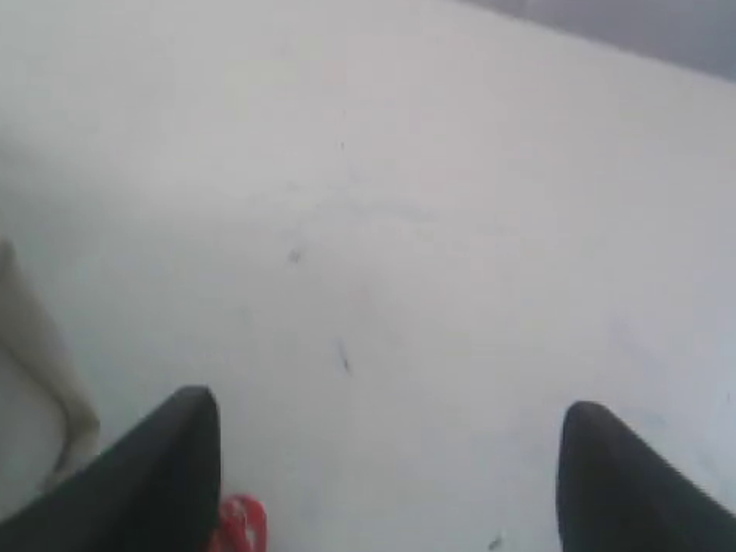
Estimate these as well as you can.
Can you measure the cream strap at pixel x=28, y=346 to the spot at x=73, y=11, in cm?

33.2 centimeters

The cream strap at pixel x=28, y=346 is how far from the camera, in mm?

I'd say 283 millimeters.

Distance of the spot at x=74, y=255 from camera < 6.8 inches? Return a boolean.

False

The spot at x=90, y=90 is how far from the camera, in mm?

It's about 476 millimeters away.

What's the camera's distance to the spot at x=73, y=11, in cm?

Somewhere near 52.9 centimeters.

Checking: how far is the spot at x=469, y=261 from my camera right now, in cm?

About 43.6 centimeters.

